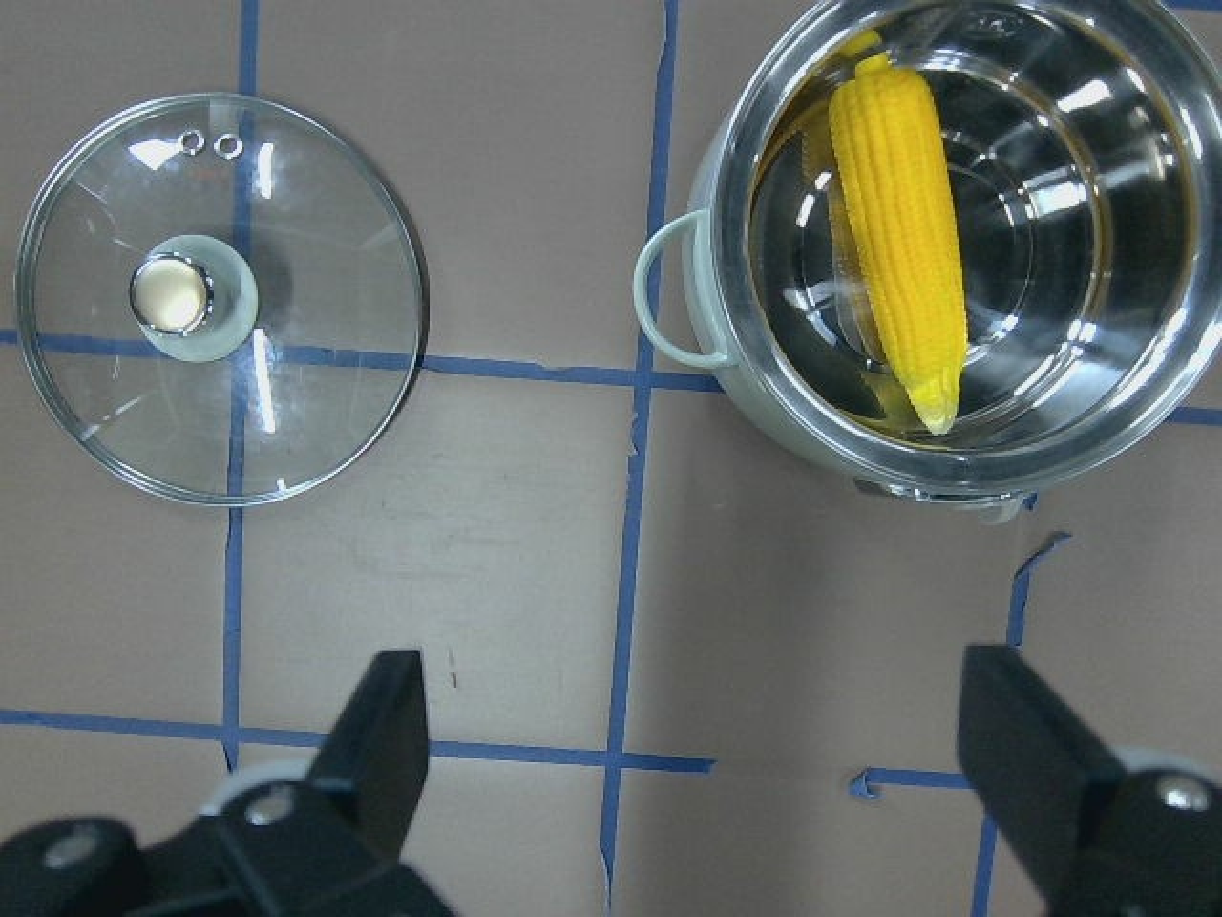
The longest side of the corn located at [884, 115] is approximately 18.3 cm.
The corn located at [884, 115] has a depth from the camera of 42.7 cm.
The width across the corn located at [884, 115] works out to 4.6 cm.
